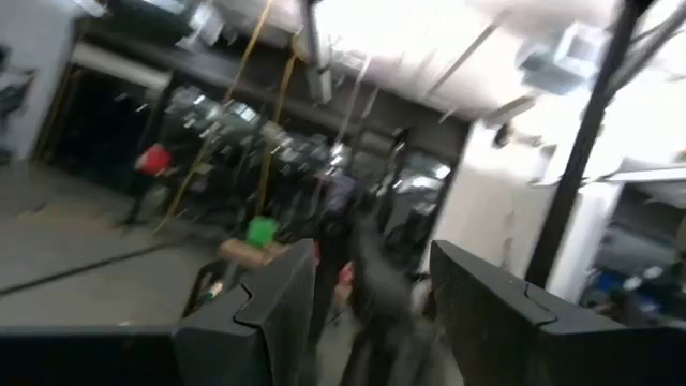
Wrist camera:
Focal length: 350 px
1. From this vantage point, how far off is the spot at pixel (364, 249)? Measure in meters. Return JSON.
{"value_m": 0.51}
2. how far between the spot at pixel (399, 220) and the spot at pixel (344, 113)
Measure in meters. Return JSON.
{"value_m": 1.72}
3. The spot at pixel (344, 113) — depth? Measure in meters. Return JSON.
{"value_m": 4.91}
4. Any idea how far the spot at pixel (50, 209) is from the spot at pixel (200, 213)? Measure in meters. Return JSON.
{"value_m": 1.57}
